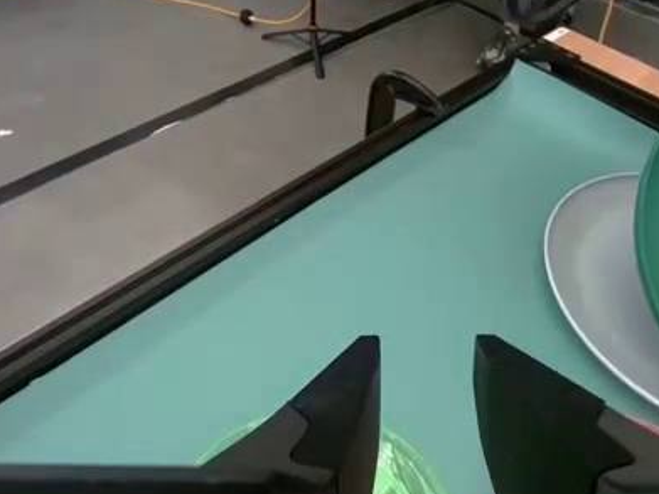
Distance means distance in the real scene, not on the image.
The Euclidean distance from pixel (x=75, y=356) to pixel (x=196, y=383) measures 8.3 centimeters.
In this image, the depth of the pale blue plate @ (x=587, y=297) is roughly 39.3 centimeters.
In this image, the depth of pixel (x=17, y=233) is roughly 158.6 centimeters.
